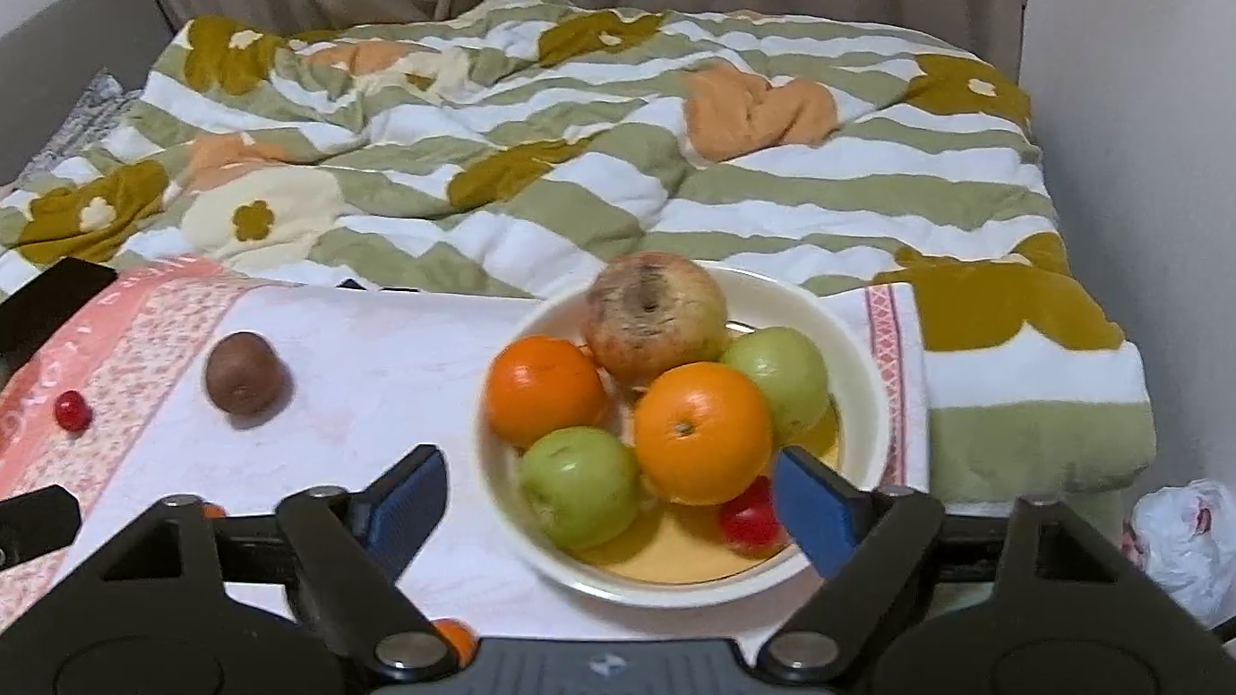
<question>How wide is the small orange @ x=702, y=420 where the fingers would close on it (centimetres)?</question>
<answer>around 5.6 centimetres</answer>
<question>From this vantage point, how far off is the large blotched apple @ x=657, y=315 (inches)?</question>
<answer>around 12.3 inches</answer>
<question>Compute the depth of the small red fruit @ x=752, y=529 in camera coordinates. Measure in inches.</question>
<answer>around 10.4 inches</answer>
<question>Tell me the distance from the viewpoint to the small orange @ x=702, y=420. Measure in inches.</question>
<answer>around 10.0 inches</answer>
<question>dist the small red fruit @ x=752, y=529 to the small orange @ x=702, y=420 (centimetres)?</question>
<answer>around 5.6 centimetres</answer>
